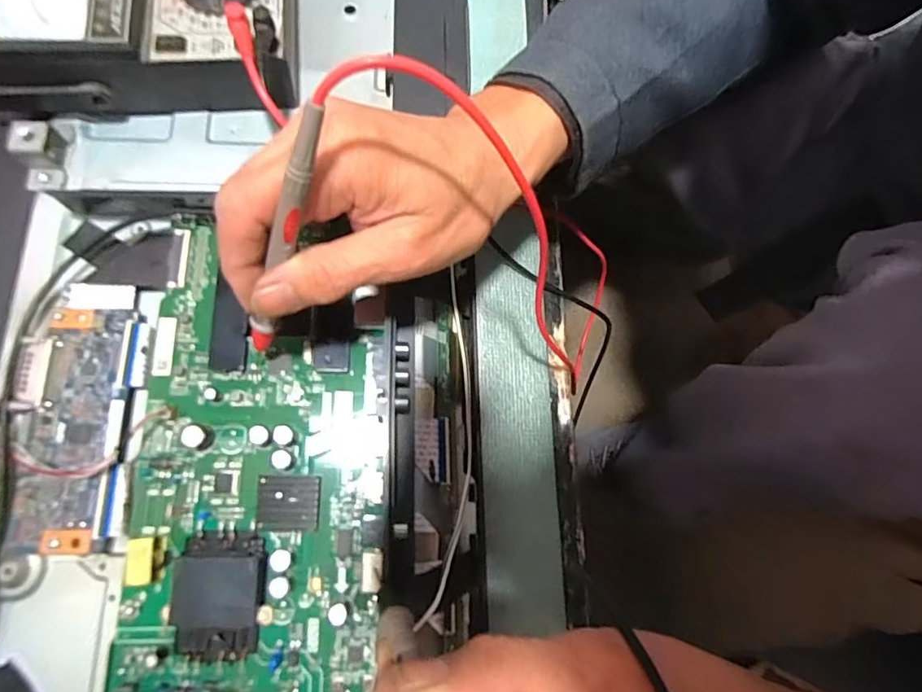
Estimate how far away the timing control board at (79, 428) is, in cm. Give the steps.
Edges: (92, 307), (49, 556)
Physical size ≈ 12.5 cm
Size in pixels = sqrt((92 - 49)^2 + (556 - 307)^2) = 253 px
Focal length ≈ 520 px
Depth = focal length * physical size / size in pixels = 520 * 12.5 / 253 = 25.7 cm
